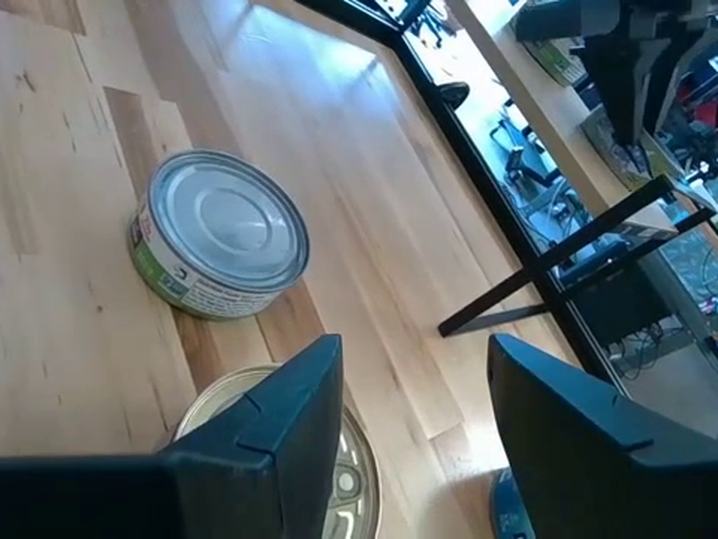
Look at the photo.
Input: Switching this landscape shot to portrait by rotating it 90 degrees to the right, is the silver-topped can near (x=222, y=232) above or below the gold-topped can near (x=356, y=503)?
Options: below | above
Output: above
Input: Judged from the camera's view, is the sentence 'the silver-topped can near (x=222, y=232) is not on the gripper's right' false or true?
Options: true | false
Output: true
